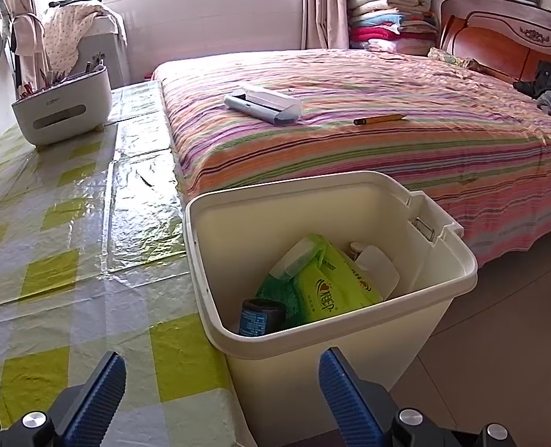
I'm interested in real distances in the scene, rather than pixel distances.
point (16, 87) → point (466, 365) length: 222.2 cm
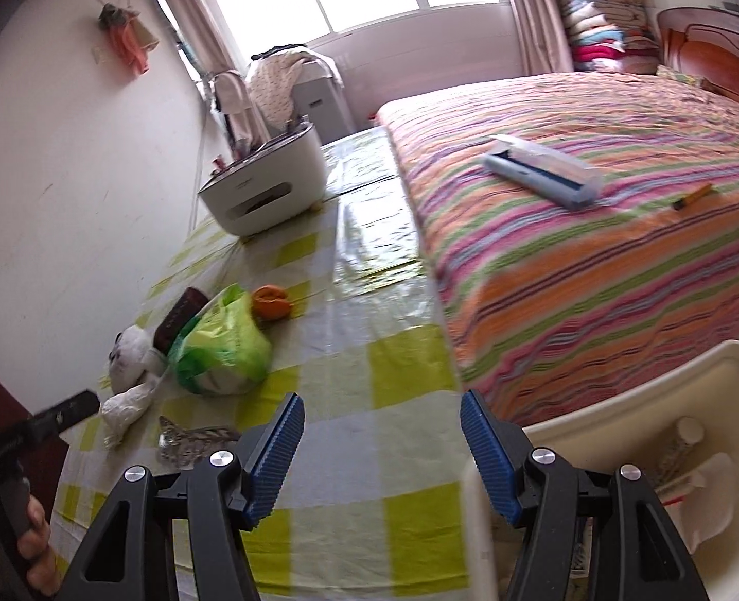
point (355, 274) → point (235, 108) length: 154.9 cm
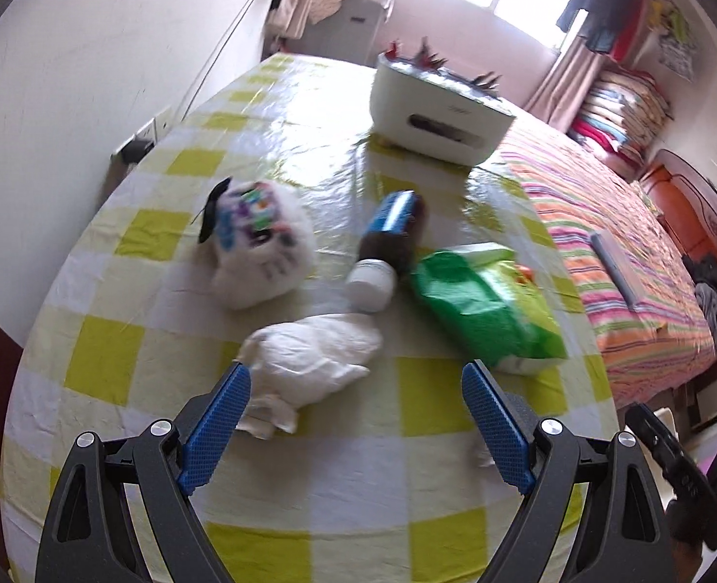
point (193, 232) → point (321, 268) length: 11.2 cm
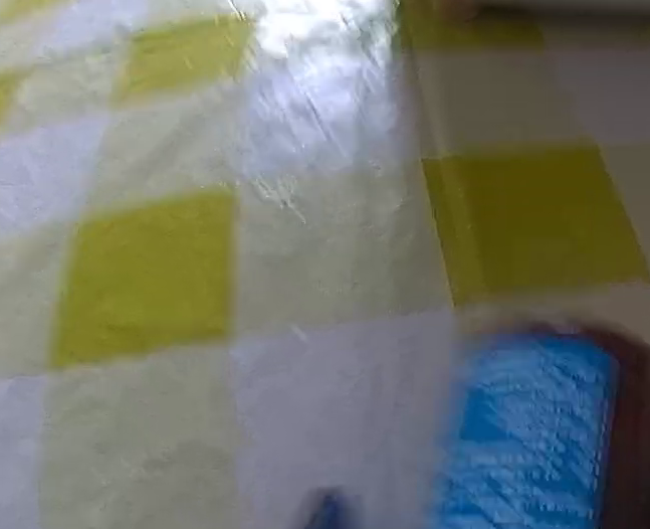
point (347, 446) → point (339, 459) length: 0.4 cm
